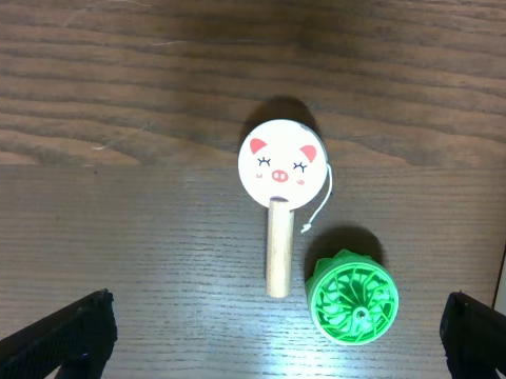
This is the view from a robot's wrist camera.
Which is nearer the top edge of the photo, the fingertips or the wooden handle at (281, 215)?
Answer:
the wooden handle at (281, 215)
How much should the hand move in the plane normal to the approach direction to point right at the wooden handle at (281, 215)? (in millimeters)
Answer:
5 to the right, then 24 down
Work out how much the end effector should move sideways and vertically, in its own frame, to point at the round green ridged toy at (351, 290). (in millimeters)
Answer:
44 to the right, then 62 down
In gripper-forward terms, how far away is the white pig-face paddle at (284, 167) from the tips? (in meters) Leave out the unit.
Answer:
0.103
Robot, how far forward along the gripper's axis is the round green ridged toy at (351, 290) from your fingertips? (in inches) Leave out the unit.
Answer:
3.0
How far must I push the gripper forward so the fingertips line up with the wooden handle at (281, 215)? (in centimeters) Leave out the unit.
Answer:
9.5
